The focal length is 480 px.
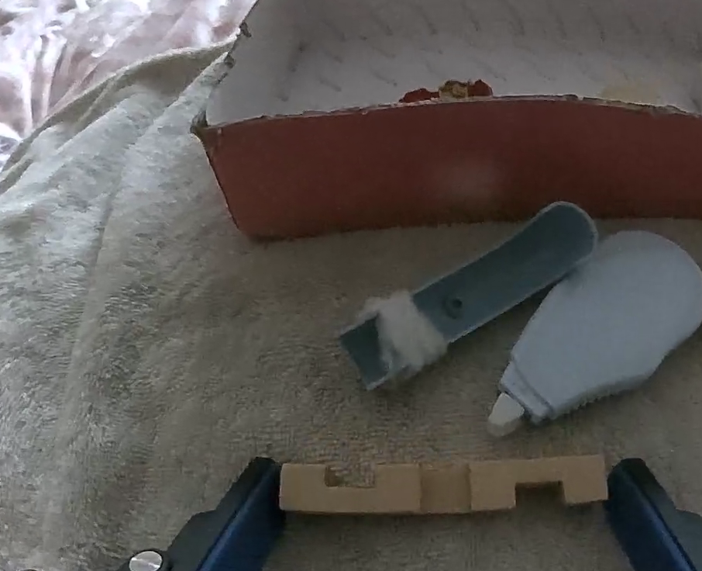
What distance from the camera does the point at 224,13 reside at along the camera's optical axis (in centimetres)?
36.7

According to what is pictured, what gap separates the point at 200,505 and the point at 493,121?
12.7 cm

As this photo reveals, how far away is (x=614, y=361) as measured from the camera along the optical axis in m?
0.105

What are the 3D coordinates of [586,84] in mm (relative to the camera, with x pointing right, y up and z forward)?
(112, 105, 204)

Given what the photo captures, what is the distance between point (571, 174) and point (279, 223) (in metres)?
0.094

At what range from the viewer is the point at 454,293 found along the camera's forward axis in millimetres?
124

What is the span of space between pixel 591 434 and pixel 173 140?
217 millimetres

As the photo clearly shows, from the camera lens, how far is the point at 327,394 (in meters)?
0.126

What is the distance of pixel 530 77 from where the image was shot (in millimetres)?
210

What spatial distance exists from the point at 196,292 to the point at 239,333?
2.6cm

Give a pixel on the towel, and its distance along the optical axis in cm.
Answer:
[64, 344], 14.4 cm

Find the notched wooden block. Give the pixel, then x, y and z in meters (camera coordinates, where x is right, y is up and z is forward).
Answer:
(444,487), at (0.020, -0.045, 0.098)

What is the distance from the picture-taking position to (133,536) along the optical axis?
10.7 centimetres

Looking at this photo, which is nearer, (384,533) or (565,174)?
(384,533)

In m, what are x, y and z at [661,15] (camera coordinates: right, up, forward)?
(0.179, 0.178, 0.216)

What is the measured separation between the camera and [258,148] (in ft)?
0.434

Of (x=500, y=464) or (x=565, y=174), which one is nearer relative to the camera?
(x=500, y=464)

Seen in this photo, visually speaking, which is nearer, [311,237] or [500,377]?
[500,377]

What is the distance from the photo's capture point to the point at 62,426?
124mm
